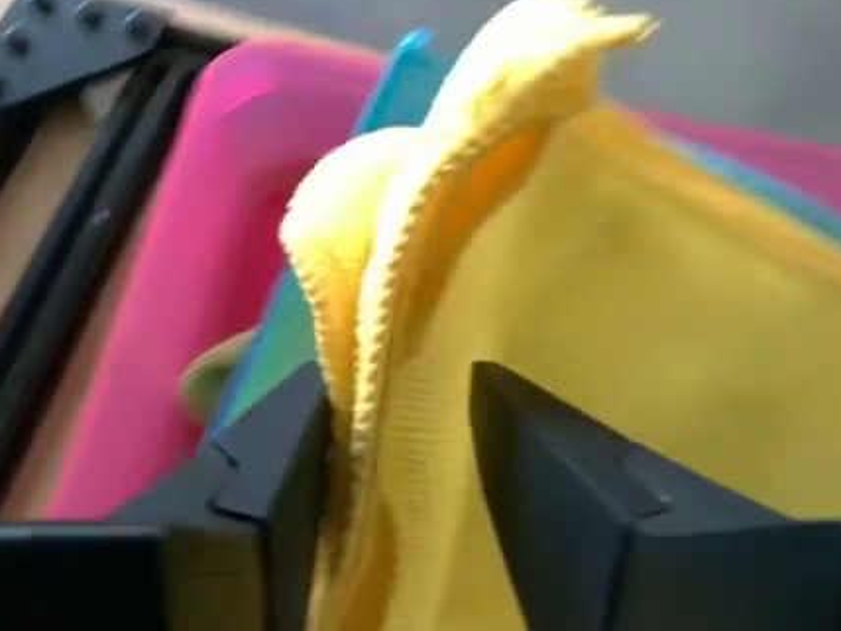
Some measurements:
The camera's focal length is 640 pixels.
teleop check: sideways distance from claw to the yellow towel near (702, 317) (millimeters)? right by 57 millimeters
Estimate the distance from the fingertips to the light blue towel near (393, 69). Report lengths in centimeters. approx. 11.5 centimeters
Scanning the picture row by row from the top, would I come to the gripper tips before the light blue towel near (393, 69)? no
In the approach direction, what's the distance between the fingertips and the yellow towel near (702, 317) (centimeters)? approx. 1.5 centimeters
